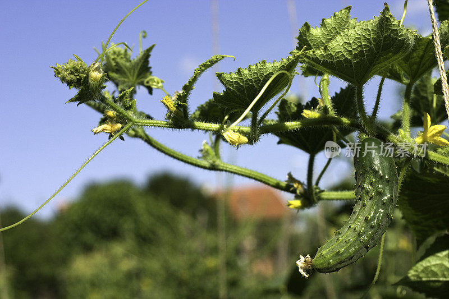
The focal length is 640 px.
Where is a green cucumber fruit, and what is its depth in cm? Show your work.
Position in the image: (363, 210)
Edges: (337, 270), (386, 155)
Size in the image = sqrt((386 - 337)**2 + (270 - 155)**2) = 125 px
Real size ~ 9.8 cm
Depth = focal length * real size / size in the image = 640 * 9.8 / 125 = 50.2 cm
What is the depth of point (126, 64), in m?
0.53
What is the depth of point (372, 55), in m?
0.50
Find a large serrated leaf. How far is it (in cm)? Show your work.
Position in the image: (363, 49)
Edges: (312, 67), (411, 31)
Size in the image = sqrt((411 - 312)**2 + (67 - 31)**2) = 105 px
Real size ~ 8.3 cm
Depth = focal length * real size / size in the image = 640 * 8.3 / 105 = 50.6 cm
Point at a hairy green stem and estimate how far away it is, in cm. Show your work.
Position in the image: (214, 165)
Edges: (133, 136), (294, 191)
Size in the image = sqrt((294 - 133)**2 + (191 - 136)**2) = 170 px
Real size ~ 14.0 cm
Depth = focal length * real size / size in the image = 640 * 14.0 / 170 = 52.7 cm
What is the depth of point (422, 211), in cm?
53.2
